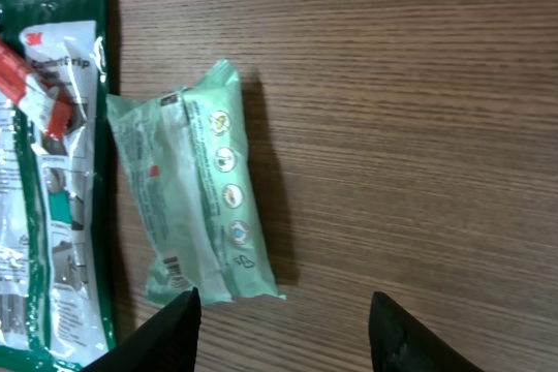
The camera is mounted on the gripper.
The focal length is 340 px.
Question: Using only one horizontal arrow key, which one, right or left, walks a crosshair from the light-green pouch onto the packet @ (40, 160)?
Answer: left

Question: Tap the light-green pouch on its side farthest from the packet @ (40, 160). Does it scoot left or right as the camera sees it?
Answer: left

